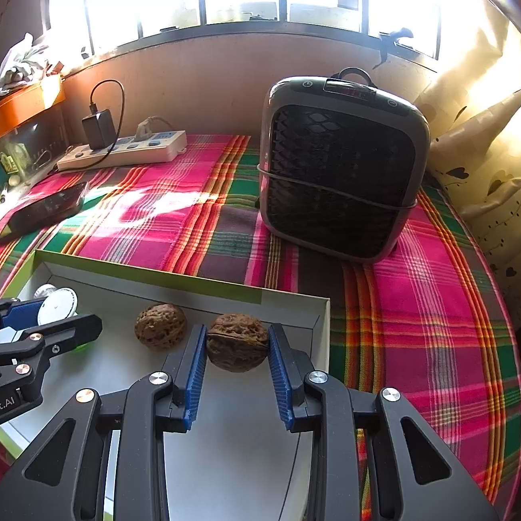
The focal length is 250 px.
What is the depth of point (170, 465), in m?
0.100
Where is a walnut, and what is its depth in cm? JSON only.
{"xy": [237, 339], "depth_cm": 10.7}
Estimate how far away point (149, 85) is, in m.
0.372
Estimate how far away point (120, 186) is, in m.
0.289
